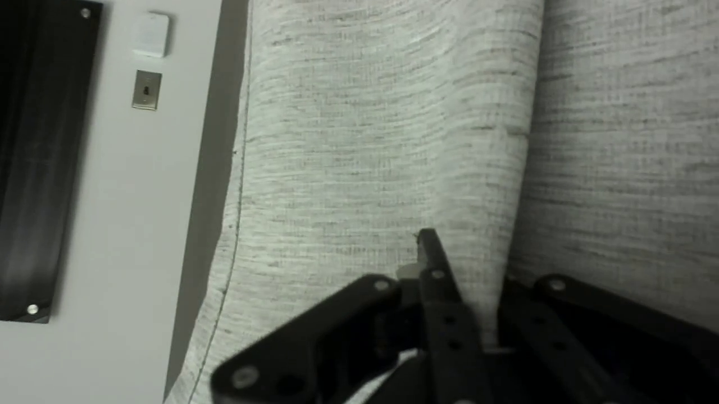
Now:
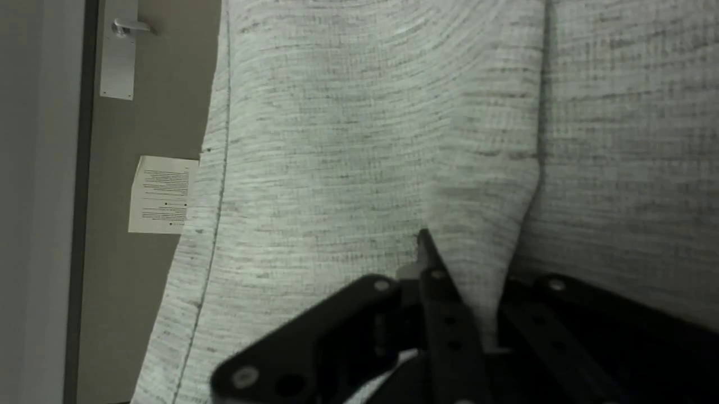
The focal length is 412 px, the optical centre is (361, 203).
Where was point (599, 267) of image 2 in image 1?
moved
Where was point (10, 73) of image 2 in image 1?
[216, 116]
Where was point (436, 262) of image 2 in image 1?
on the gripper
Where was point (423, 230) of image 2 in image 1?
moved
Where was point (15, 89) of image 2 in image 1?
[217, 129]
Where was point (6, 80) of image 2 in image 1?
[213, 122]
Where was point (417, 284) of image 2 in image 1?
on the gripper
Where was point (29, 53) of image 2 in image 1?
[229, 100]
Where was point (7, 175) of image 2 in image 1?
[204, 198]
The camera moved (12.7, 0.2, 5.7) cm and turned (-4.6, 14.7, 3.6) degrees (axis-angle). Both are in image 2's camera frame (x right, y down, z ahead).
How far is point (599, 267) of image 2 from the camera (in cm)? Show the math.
In image 1: it moved, so can't triangulate
Depth: about 12.8 cm
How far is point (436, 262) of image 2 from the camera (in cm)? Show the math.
In image 1: it moves with the camera, so can't triangulate
Depth: about 13.5 cm
